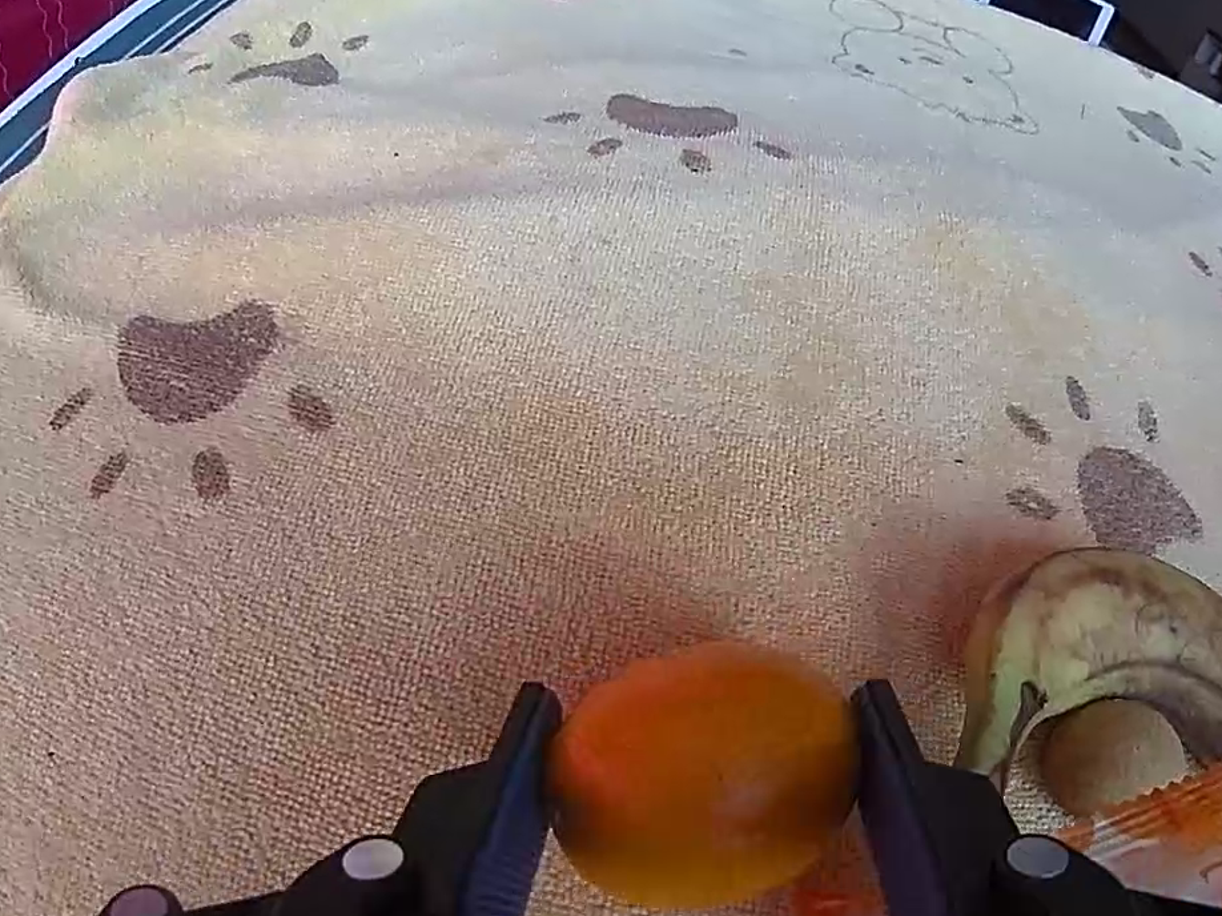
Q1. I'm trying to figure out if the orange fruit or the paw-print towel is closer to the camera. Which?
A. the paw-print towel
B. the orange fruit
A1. B

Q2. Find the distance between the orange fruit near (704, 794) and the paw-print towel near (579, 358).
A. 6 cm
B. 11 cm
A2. B

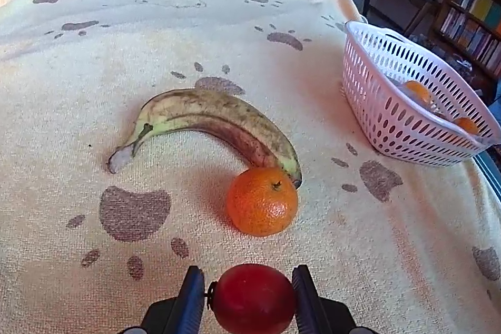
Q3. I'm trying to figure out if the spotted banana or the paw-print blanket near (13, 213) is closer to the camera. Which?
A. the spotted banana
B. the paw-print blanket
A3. B

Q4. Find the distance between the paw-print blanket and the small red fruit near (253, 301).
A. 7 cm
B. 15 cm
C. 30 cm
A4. B

